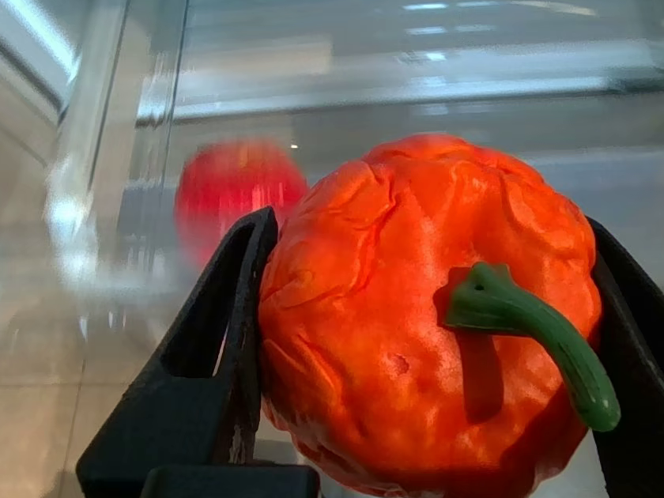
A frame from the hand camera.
Q: Which is farther away in this picture, the surface at (503, 99) or the surface at (187, 198)?
A: surface at (503, 99)
Q: What's the camera's distance to the surface at (295, 65)? Measure in mm.
A: 415
Q: How much distance separates the camera from the surface at (517, 35)? Measure in mm.
A: 390
Q: So how far is the surface at (149, 50) from the surface at (372, 19)? Measure in mm.
A: 182
Q: Tell me the distance between the surface at (187, 198) and the surface at (271, 134). Measure in mm.
A: 170
Q: Can you measure the surface at (517, 35) to the surface at (295, 65)? Measure in mm.
A: 178
Q: Camera-to-surface at (149, 50) range? Measure in mm.
A: 423
Q: Find the depth of the surface at (271, 134). Measure in mm.
A: 447
